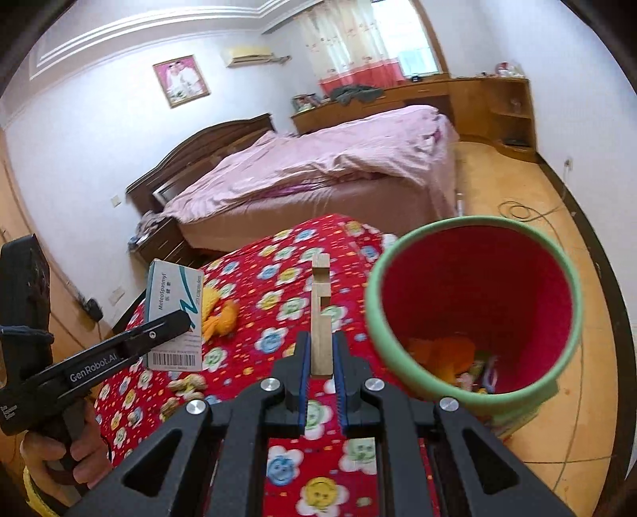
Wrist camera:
what is distance between the point at (266,255) and the point at (481,127)
[m] Roughly is fine. -> As the crow flies, the point at (266,255) to the point at (481,127) is 2.9 m.
what is distance between the point at (192,111) and the point at (223,102)
[m] Roughly is fine. -> As the crow flies, the point at (192,111) to the point at (223,102) is 0.5 m.
what is distance between the point at (270,133) and the point at (457,129)
[m] Roughly is fine. -> As the crow flies, the point at (270,133) to the point at (457,129) is 2.3 m.
Give the depth of the point at (457,129) relative to the camera. [m] Roughly is fine. -> The camera depth at the point at (457,129) is 2.1 m.
